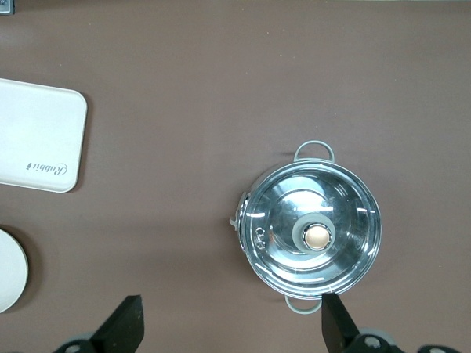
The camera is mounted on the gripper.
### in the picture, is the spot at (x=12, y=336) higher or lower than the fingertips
Lower.

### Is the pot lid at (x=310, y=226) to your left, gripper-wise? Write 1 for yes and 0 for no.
0

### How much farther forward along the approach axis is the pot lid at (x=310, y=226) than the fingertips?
About 0.300 m.

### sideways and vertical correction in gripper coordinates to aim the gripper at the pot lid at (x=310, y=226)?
Right by 0.103 m and down by 0.033 m.

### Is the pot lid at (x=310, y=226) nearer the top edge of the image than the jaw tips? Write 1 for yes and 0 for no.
1.

